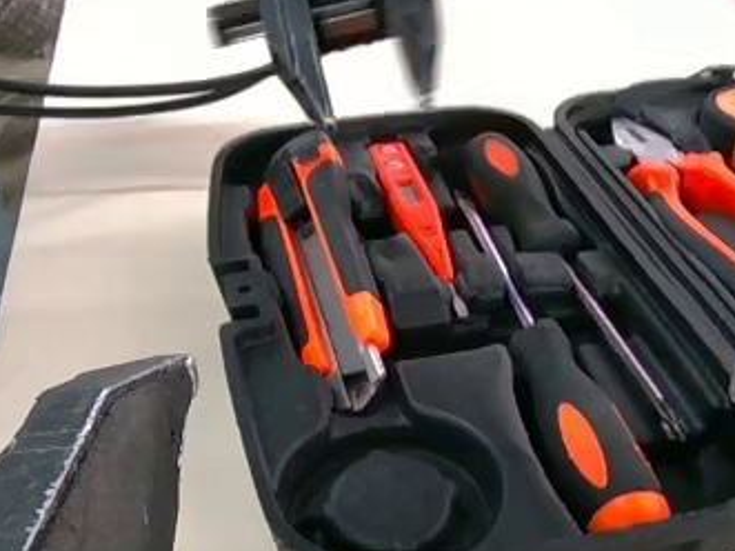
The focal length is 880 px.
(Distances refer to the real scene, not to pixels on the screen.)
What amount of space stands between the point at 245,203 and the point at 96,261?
6.7 cm

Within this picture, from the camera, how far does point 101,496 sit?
0.07 metres

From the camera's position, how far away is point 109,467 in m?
0.07

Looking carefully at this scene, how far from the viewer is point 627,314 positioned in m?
0.29

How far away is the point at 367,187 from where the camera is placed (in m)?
0.37

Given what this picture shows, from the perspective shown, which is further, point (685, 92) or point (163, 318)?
point (685, 92)

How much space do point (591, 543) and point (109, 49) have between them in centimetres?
47.6

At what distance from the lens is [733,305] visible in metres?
0.28

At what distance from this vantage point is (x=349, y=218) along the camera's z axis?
1.104 ft

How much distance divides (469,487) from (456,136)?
209 mm

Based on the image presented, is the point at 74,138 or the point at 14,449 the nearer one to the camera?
the point at 14,449

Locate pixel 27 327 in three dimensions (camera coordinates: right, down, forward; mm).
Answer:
(-126, 20, 331)

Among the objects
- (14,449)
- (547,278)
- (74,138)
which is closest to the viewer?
(14,449)

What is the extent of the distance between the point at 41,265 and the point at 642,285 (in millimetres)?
238

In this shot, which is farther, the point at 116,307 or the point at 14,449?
the point at 116,307

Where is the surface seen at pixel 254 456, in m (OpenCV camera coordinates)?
(-0.030, 0.049, 0.233)

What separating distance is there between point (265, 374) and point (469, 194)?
0.455 ft

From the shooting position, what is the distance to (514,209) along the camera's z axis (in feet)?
1.12

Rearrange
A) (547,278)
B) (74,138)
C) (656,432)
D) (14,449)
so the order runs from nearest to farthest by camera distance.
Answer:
(14,449) → (656,432) → (547,278) → (74,138)

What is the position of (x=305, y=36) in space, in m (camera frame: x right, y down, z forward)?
(-0.021, -0.080, 0.306)

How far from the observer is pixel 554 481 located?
0.23 meters

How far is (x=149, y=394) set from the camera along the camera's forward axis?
0.09m

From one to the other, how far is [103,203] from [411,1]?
0.569 ft
